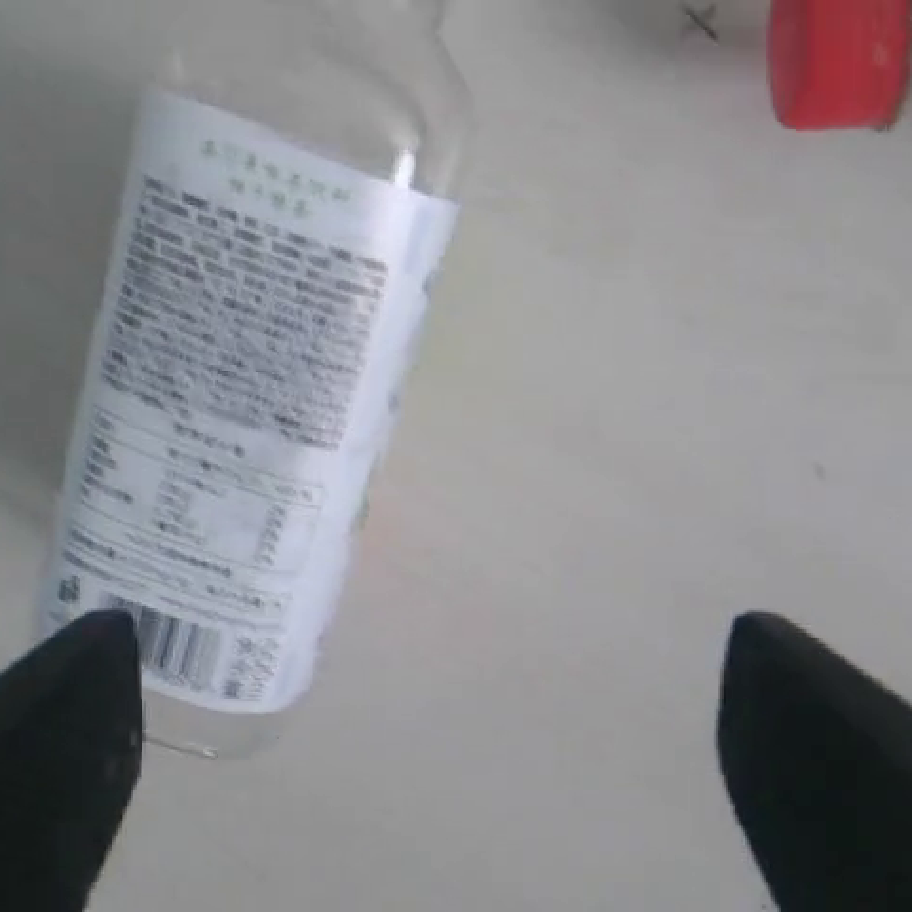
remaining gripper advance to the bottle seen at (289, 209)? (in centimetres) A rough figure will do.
7
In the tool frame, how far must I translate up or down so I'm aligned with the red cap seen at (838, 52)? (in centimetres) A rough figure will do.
8 up
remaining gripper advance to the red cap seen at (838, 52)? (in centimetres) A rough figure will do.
8
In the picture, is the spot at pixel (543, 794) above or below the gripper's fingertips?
below
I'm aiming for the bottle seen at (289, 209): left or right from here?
left
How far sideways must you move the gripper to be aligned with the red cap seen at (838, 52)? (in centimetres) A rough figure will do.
7 to the right
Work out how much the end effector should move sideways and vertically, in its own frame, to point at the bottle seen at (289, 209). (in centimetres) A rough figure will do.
3 to the left, then 5 up
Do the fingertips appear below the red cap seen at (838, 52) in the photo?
yes
